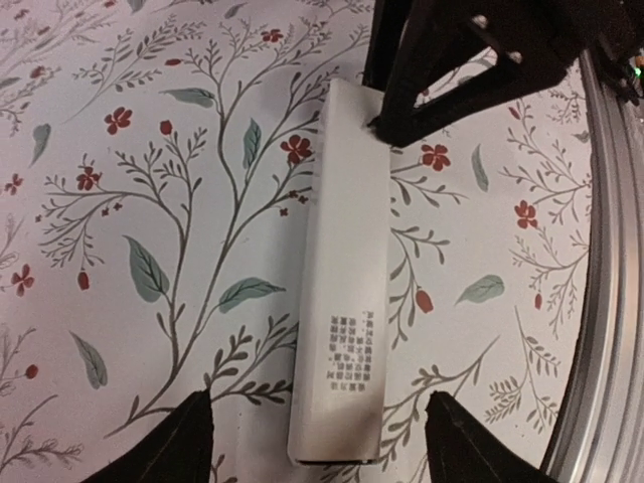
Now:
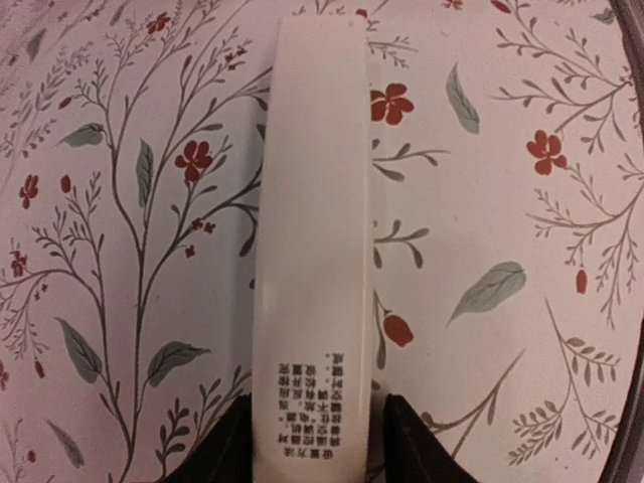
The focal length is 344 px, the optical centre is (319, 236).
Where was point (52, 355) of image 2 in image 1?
[107, 269]
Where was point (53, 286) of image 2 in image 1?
[130, 207]
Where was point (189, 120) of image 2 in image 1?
[295, 119]
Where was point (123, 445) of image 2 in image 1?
[168, 366]
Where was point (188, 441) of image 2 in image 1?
[243, 366]
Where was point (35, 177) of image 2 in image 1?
[129, 111]
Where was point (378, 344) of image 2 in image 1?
[410, 308]
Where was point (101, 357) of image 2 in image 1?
[170, 279]
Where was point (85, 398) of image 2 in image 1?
[136, 315]
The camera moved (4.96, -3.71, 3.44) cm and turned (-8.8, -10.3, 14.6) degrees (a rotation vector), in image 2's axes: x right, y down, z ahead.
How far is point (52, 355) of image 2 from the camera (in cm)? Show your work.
In image 1: (107, 269)
Lens distortion: too large to triangulate
Depth by eye ≈ 10.8 cm
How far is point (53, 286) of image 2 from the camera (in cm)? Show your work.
In image 1: (130, 207)
Lens distortion: too large to triangulate
Depth by eye ≈ 11.4 cm
